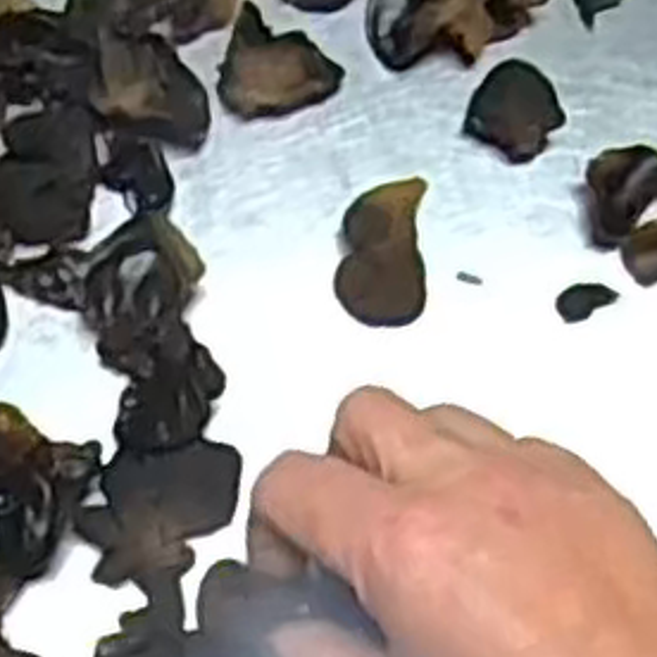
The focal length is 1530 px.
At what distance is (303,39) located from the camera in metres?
0.475

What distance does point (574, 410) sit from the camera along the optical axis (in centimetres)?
44.2

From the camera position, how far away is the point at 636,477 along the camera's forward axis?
0.435 m

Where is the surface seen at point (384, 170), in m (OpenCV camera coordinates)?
(0.017, -0.048, 0.467)

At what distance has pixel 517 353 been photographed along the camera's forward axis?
1.465 feet

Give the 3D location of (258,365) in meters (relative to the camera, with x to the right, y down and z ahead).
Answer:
(-0.020, 0.011, 0.447)

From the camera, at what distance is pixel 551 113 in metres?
0.467

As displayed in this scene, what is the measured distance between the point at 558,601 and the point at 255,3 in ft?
0.745

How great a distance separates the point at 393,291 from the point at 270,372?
0.142 feet

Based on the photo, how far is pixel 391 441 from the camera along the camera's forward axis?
380 millimetres

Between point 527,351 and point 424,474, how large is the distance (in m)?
0.092

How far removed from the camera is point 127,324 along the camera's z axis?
429 millimetres

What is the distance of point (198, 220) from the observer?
1.514 feet

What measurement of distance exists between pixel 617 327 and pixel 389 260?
0.070 metres

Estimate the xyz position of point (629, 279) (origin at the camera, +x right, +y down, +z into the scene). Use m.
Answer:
(0.090, -0.015, 0.454)

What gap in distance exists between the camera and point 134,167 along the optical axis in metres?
0.451
